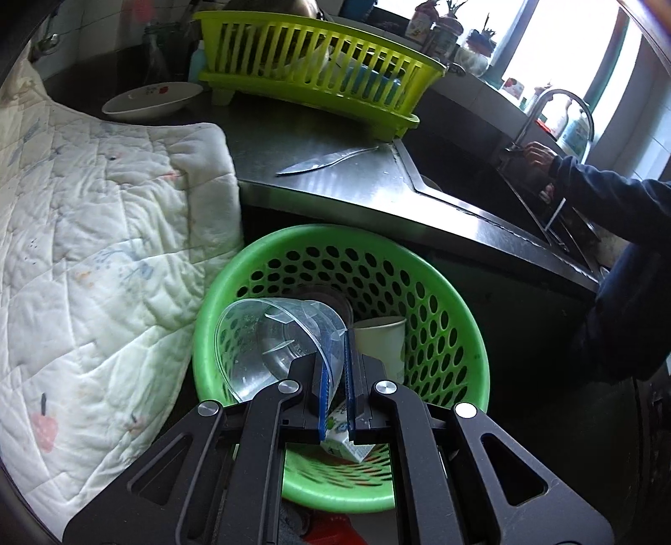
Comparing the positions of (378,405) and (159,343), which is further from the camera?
(159,343)

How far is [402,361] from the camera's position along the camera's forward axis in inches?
11.35

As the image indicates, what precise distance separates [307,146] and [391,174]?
0.120 meters

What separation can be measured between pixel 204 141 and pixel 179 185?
0.056 m

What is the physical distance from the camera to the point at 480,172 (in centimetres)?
67.7

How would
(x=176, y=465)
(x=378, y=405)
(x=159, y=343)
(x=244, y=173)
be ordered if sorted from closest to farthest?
1. (x=176, y=465)
2. (x=378, y=405)
3. (x=159, y=343)
4. (x=244, y=173)

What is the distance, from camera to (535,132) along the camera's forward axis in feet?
1.817

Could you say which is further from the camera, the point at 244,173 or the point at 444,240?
the point at 444,240

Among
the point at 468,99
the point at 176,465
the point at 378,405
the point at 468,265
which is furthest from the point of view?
the point at 468,99

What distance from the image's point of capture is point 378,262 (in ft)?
0.973

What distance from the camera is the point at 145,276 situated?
0.165 m

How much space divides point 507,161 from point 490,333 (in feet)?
1.738

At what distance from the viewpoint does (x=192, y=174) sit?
0.204 metres

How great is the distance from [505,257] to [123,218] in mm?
453

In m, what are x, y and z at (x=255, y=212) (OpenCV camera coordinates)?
(-0.086, -0.061, 0.257)

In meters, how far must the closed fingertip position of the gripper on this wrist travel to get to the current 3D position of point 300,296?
0.186

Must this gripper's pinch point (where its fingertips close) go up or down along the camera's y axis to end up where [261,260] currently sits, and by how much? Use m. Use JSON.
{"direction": "up", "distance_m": 0.044}

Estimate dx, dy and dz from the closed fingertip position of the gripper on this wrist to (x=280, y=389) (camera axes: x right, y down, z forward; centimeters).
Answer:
(-1.7, 0.2, -5.7)

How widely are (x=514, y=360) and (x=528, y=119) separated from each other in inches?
28.49

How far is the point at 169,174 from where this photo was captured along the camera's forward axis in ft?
0.630

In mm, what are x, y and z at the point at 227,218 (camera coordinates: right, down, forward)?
(-105, -50, 228)

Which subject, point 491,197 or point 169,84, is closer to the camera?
point 169,84

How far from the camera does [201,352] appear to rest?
15.2cm

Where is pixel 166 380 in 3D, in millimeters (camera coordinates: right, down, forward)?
(-151, 97, 177)

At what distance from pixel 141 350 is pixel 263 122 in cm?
33.4

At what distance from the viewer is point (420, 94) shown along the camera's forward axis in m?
0.340

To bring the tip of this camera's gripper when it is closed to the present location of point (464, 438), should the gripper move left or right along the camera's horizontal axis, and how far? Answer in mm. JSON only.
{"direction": "right", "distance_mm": 33}
